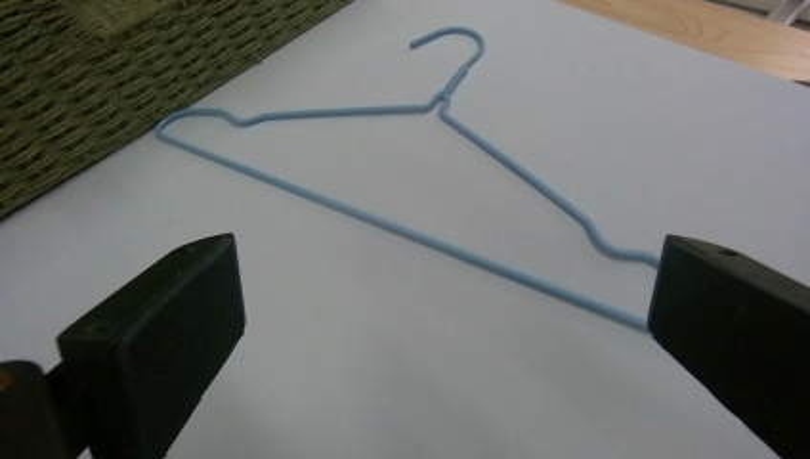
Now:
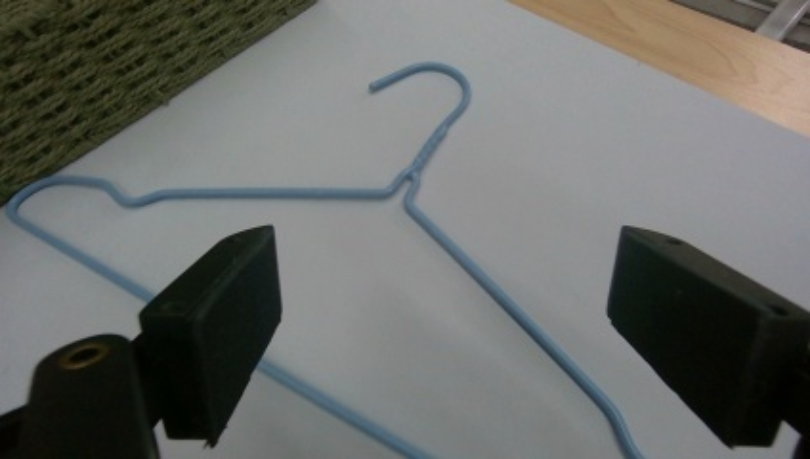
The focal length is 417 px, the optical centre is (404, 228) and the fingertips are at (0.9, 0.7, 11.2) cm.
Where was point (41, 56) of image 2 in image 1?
[188, 21]
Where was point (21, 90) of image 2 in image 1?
[174, 45]
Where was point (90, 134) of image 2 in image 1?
[209, 81]
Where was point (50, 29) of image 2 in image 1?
[196, 2]
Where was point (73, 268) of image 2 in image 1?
[206, 163]
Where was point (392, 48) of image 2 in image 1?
[425, 20]
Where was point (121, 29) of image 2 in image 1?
[237, 5]
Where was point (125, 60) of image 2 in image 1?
[237, 27]
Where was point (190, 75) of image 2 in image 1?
[276, 42]
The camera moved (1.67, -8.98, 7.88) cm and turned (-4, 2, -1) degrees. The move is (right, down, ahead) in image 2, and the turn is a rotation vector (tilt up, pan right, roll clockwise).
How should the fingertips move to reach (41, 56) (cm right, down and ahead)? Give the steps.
Match in image 1: (188, 21)
Lens distortion: small
With the camera's turn undone = (188, 21) rotated by (4, -2, 1) degrees = (164, -25)
Disparity in x = 164 - 41 = 123 px
Pixels from centre = 164 - 404 = -240 px
Depth = (focal length × move right - pixels from centre × move ahead) / disparity = (417 × 1.67 - (-240) × 7.88) / 123 = (696.39 - (-1891.2)) / 123 = 2587.59 / 123 = 21.0 cm
Right of the camera ≈ -18.5 cm
Down from the camera ≈ -8.8 cm
From the fingertips = (right, down, depth) - fingertips = (-18.5, -8.8, 21.0) - (0.9, 0.7, 11.2) = (-19.4, -9.5, 9.8) cm
Between the fingers? no
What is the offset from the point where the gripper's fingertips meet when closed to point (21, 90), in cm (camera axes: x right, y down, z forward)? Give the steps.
Match in image 1: (174, 45)
Lens distortion: small
With the camera's turn undone = (174, 45) rotated by (4, -2, 1) degrees = (150, 0)
Disparity in x = 150 - 21 = 129 px
Pixels from centre = 150 - 404 = -254 px
Depth = (focal length × move right - pixels from centre × move ahead) / disparity = (417 × 1.67 - (-254) × 7.88) / 129 = (696.39 - (-2001.52)) / 129 = 2697.91 / 129 = 20.9 cm
Right of the camera = (x - centre x) × depth / focal length = (21 - 404) × 20.9 / 417 = -19.2 cm
Down from the camera = (y - centre y) × depth / focal length = (90 - 228) × 20.9 / 417 = -6.9 cm
From the fingertips = (right, down, depth) - fingertips = (-19.2, -6.9, 20.9) - (0.9, 0.7, 11.2) = (-20.1, -7.6, 9.7) cm
Between the fingers? no
